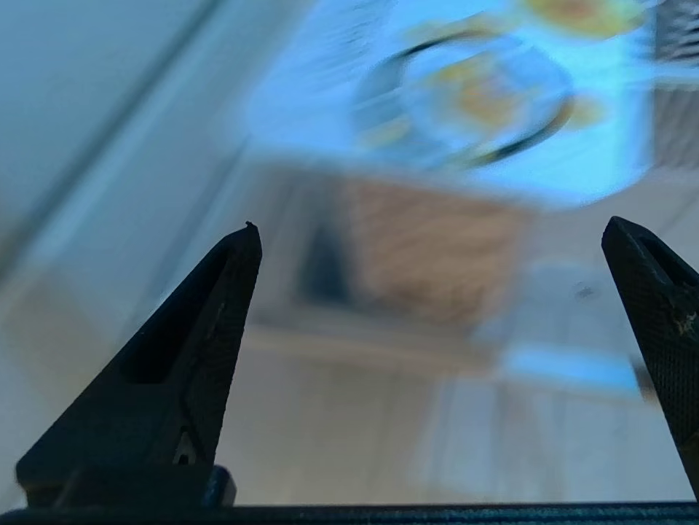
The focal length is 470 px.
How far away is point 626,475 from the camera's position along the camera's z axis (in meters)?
0.225

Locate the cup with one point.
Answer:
(510, 87)

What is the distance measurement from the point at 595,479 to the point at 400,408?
107mm

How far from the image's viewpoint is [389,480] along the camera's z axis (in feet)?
0.826

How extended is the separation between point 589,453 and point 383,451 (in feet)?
0.356

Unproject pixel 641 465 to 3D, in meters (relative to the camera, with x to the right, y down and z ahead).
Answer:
(0.147, 0.103, 0.226)

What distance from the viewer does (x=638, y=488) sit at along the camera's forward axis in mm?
222

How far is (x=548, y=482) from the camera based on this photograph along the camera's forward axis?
0.763 feet

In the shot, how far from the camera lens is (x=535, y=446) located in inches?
9.57

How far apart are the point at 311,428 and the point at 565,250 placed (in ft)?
0.624

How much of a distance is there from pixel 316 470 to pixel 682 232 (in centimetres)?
25.0

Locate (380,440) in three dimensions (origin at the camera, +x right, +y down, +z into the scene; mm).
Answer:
(18, 99, 264)

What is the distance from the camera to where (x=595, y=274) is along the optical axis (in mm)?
288

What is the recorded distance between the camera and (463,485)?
0.241 m

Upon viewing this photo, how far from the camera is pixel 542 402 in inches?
10.00
